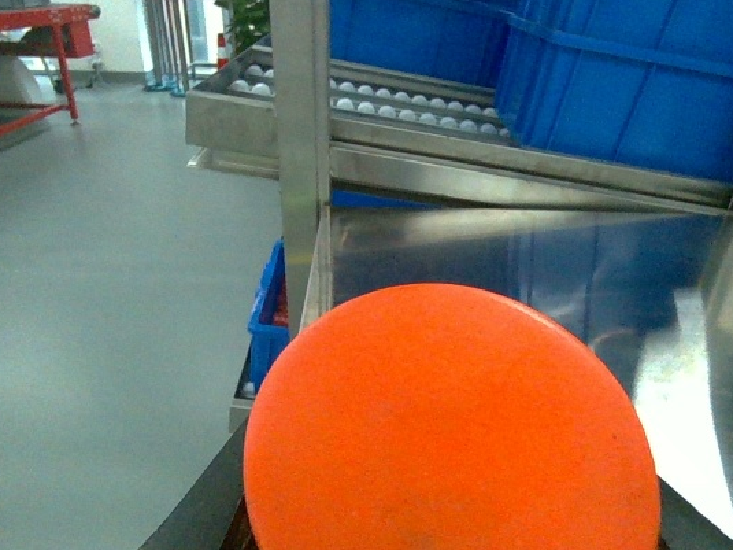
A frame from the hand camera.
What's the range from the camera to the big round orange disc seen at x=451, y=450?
62 millimeters
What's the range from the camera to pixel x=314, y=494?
62 millimeters
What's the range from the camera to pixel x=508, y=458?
62 millimeters
